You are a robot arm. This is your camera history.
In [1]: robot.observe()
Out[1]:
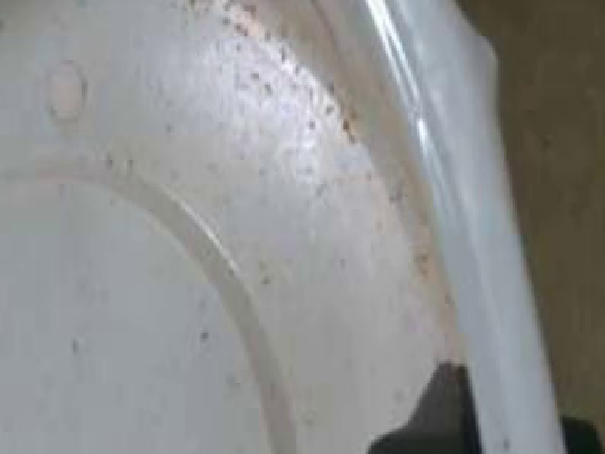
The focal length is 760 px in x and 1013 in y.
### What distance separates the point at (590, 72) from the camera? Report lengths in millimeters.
It's roughly 626 mm from the lens.

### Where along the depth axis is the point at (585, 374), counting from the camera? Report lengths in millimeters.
Maybe 616 mm.

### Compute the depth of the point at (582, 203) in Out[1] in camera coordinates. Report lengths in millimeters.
About 619 mm.

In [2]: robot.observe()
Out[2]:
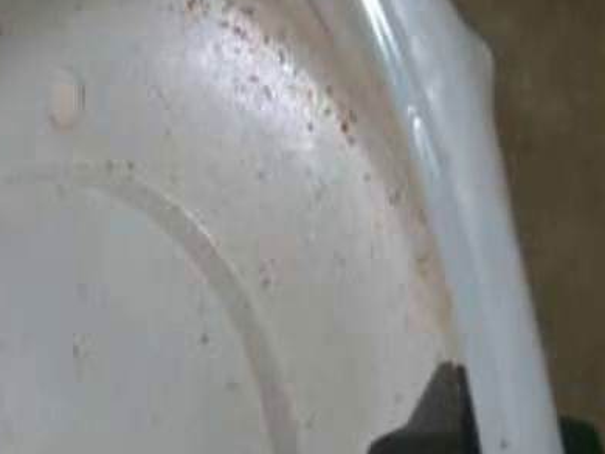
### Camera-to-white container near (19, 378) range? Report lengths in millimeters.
Roughly 203 mm.

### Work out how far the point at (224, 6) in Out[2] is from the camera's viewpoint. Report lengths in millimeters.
186 mm, roughly.

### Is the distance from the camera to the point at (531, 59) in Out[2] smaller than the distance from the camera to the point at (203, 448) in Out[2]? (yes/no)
no

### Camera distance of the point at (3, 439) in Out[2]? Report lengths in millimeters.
I'd estimate 203 mm.

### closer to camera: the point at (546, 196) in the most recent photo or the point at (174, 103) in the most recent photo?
That would be the point at (174, 103) in the most recent photo.

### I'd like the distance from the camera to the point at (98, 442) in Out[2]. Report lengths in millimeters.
Looks like 196 mm.

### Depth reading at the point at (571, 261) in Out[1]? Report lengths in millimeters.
621 mm or so.

